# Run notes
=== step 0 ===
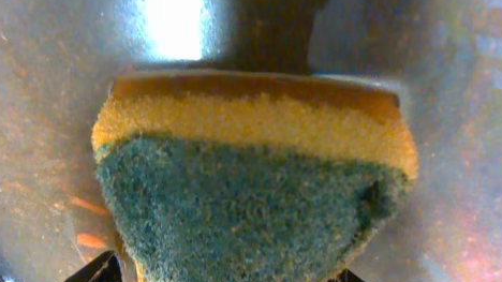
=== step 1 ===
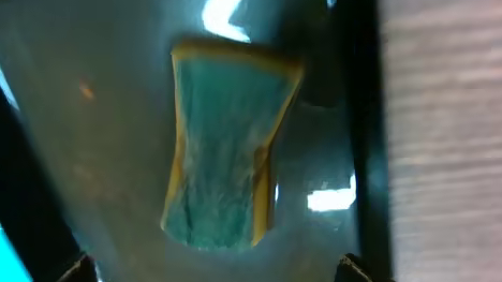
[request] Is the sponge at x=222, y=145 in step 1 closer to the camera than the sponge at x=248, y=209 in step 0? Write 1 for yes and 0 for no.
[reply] 0
